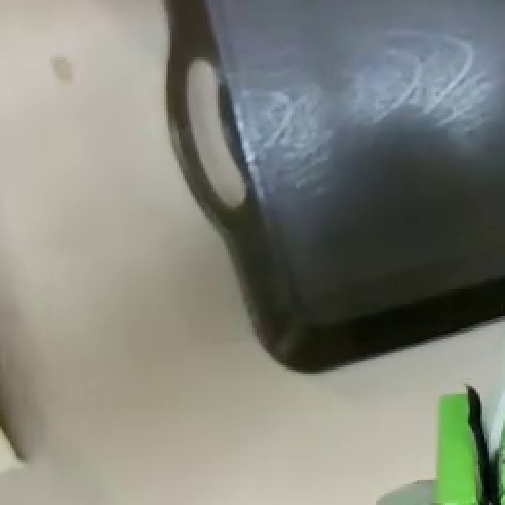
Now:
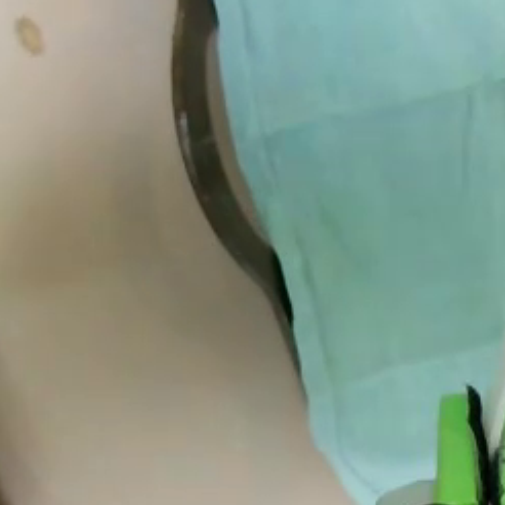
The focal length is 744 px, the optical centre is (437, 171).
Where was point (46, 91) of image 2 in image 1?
[72, 108]
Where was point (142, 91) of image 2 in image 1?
[139, 108]
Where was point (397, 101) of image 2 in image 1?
[308, 112]
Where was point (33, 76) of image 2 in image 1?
[64, 98]
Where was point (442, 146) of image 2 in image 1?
[339, 142]
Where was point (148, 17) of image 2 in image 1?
[144, 59]
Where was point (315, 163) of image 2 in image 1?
[254, 155]
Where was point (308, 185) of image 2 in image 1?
[250, 171]
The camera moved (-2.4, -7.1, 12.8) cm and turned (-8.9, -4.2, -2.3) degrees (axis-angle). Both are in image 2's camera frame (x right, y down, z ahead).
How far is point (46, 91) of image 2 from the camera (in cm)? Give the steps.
Match in image 1: (72, 108)
Lens distortion: too large to triangulate
Estimated depth ~ 25.2 cm
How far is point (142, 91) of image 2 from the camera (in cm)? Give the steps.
Match in image 1: (139, 108)
Lens distortion: too large to triangulate
Estimated depth ~ 26.0 cm
